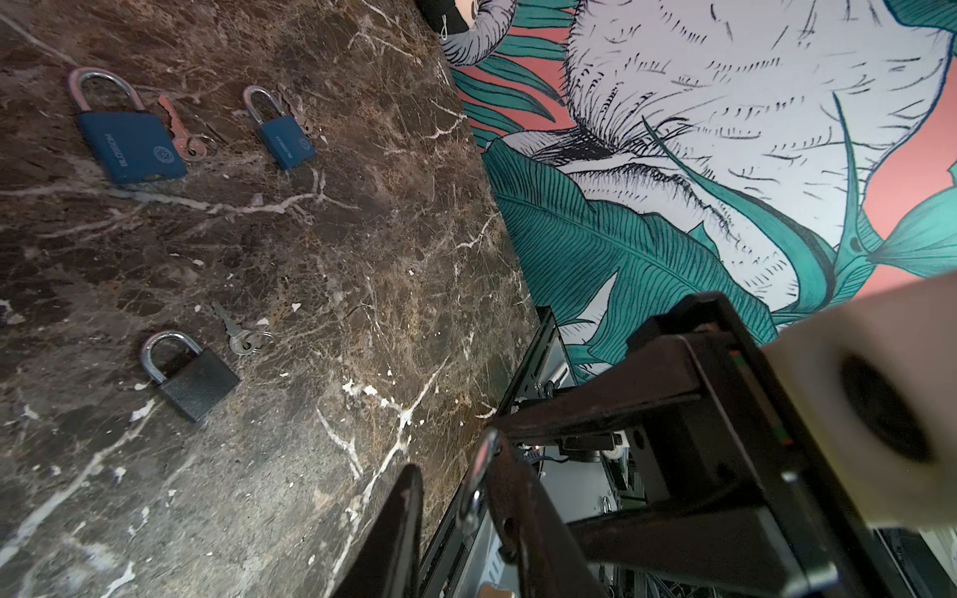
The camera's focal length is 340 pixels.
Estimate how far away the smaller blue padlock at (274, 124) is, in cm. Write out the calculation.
Real size ≈ 3.2 cm
Opposite edges: (259, 136), (289, 115)
Size in the image = √((289 − 259)² + (136 − 115)²) = 37 px
Depth = focal length × real size ÷ size in the image = 340 × 3.2 ÷ 37 = 29.4 cm
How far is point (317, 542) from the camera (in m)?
0.249
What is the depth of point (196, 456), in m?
0.202
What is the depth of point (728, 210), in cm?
56.8
